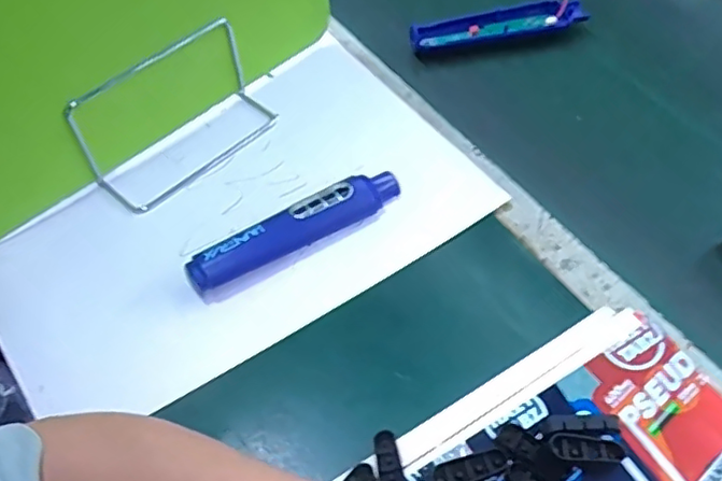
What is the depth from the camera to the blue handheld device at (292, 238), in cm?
47.4
